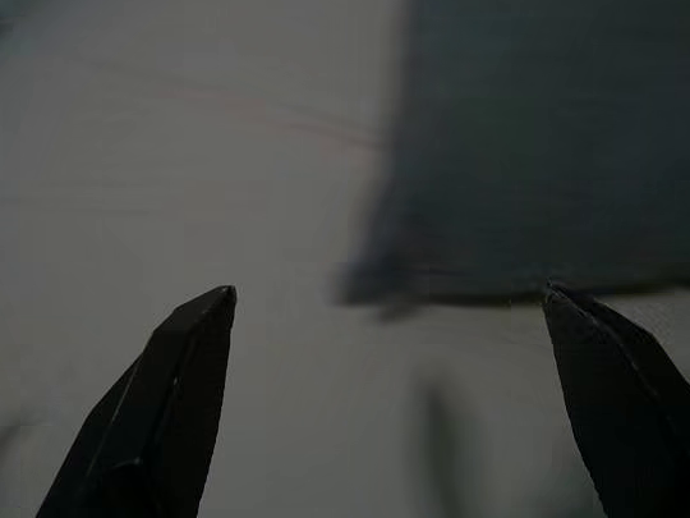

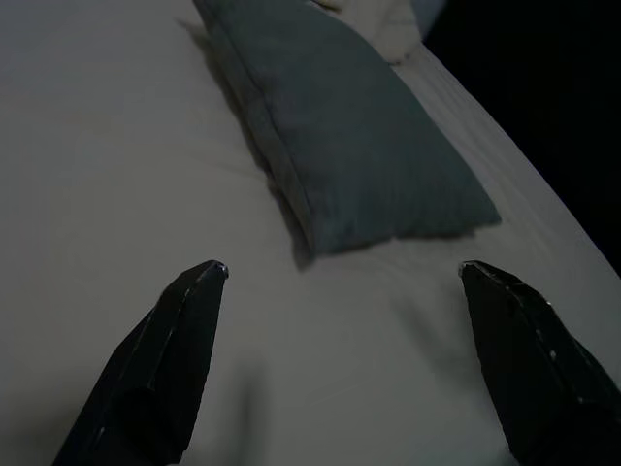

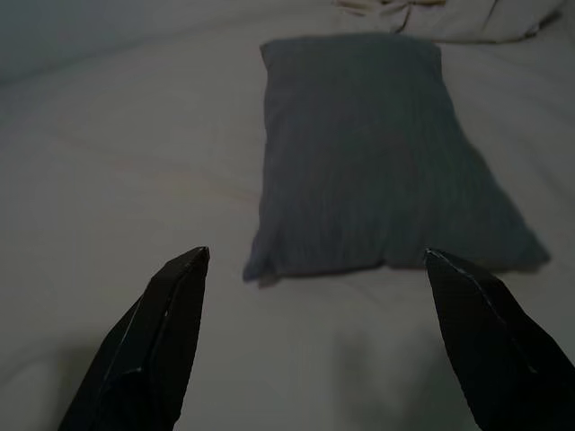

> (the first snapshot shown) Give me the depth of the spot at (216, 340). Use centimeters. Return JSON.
{"value_cm": 10}
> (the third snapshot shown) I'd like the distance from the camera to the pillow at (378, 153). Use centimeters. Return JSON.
{"value_cm": 36}
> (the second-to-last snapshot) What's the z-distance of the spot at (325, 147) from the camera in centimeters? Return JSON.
{"value_cm": 36}
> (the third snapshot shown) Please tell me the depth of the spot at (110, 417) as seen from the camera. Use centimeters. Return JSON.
{"value_cm": 6}
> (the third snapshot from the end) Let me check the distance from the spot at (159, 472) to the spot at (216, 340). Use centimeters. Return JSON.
{"value_cm": 3}
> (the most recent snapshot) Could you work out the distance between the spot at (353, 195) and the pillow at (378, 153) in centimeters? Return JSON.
{"value_cm": 6}
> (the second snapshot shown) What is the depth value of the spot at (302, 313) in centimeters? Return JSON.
{"value_cm": 30}
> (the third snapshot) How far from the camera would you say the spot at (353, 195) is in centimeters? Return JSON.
{"value_cm": 34}
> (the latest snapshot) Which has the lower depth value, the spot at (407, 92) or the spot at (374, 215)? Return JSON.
{"value": "spot at (374, 215)"}
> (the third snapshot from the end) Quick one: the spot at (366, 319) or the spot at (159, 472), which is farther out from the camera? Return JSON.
{"value": "spot at (366, 319)"}
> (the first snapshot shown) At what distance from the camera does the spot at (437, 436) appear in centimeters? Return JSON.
{"value_cm": 18}
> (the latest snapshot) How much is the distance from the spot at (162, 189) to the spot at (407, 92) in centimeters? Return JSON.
{"value_cm": 34}
